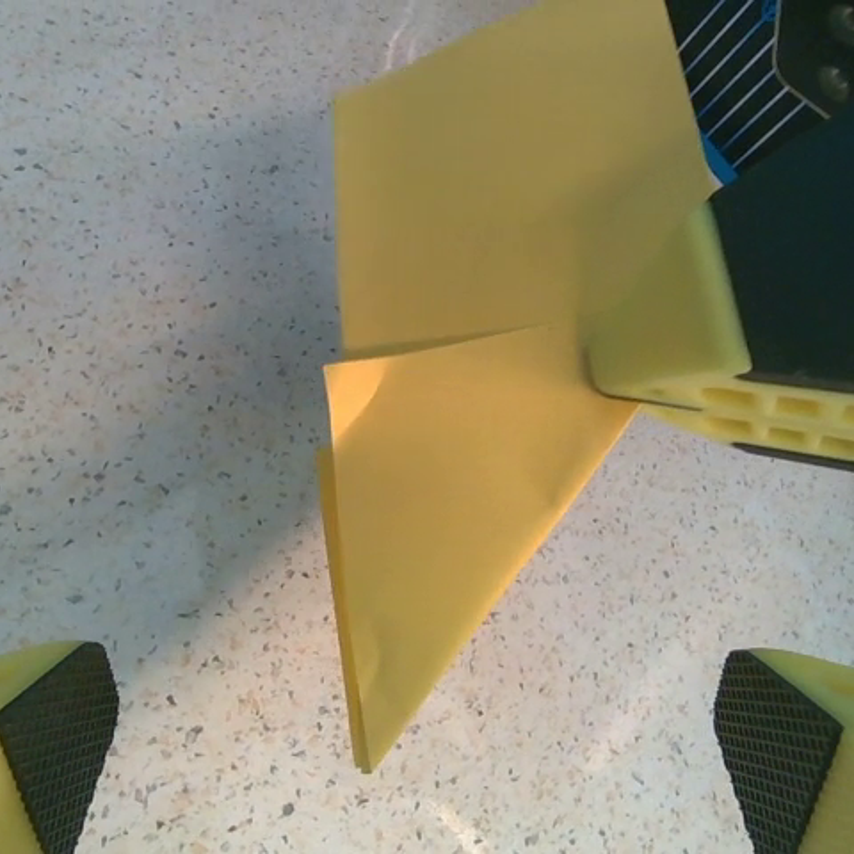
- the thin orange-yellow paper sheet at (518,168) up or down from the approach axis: up
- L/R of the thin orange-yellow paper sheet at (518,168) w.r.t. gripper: right
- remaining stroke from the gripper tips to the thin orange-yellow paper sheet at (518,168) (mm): 126
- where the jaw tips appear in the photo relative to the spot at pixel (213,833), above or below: above
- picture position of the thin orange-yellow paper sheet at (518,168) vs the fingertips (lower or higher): higher
